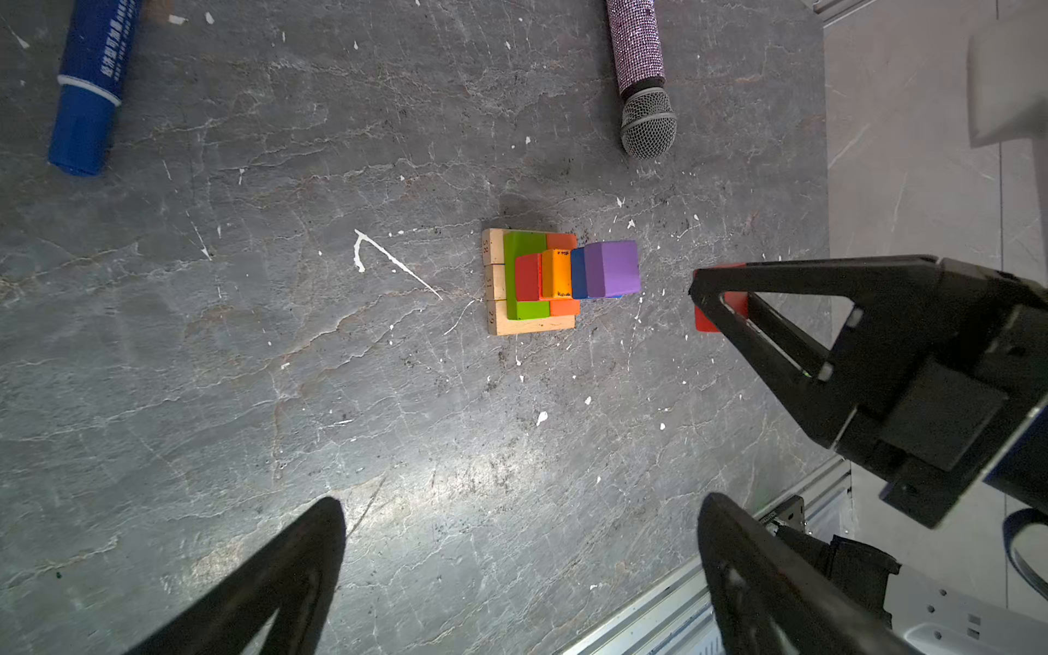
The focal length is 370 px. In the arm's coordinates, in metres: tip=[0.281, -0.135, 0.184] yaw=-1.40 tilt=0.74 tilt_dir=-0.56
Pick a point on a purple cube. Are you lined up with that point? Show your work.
Purple cube: at (613, 262)
Going straight down, the gripper lands at: (383, 406)
Offset right in the picture ≈ 0.106 m
Offset up in the picture ≈ 0.082 m
Picture right, in the arm's axes = (cos(yaw), sin(yaw)) = (cos(-1.40), sin(-1.40)) = (0.170, -0.985)
Picture up, in the arm's axes = (-sin(yaw), cos(yaw)) = (0.985, 0.170)
Move = offset right · picture right + offset up · picture up = 0.106 · (0.170, -0.985) + 0.082 · (0.985, 0.170) = (0.099, -0.090) m
New position = tip + move = (0.281, -0.135) + (0.099, -0.090) = (0.380, -0.225) m
Distance to move = √(0.099² + (-0.090)²) = 0.134 m
Lined up (within 0.02 m)? 0.134 ≥ 0.02, so no
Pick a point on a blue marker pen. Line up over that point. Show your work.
Blue marker pen: at (93, 71)
Going straight down, the gripper lands at: (383, 406)
Offset right in the picture ≈ -0.130 m
Offset up in the picture ≈ 0.153 m
Picture right, in the arm's axes = (cos(yaw), sin(yaw)) = (cos(-1.40), sin(-1.40)) = (0.170, -0.985)
Picture up, in the arm's axes = (-sin(yaw), cos(yaw)) = (0.985, 0.170)
Move = offset right · picture right + offset up · picture up = -0.130 · (0.170, -0.985) + 0.153 · (0.985, 0.170) = (0.129, 0.154) m
New position = tip + move = (0.281, -0.135) + (0.129, 0.154) = (0.410, 0.019) m
Distance to move = √(0.129² + 0.154²) = 0.201 m
Lined up before moving (within 0.02 m)? 0.201 ≥ 0.02, so no
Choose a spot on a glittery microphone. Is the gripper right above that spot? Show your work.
Glittery microphone: at (649, 119)
Going straight down, the gripper lands at: (383, 406)
Offset right in the picture ≈ 0.208 m
Offset up in the picture ≈ 0.219 m
Picture right, in the arm's axes = (cos(yaw), sin(yaw)) = (cos(-1.40), sin(-1.40)) = (0.170, -0.985)
Picture up, in the arm's axes = (-sin(yaw), cos(yaw)) = (0.985, 0.170)
Move = offset right · picture right + offset up · picture up = 0.208 · (0.170, -0.985) + 0.219 · (0.985, 0.170) = (0.251, -0.168) m
New position = tip + move = (0.281, -0.135) + (0.251, -0.168) = (0.532, -0.303) m
Distance to move = √(0.251² + (-0.168)²) = 0.302 m
Lined up (within 0.02 m)? 0.302 ≥ 0.02, so no
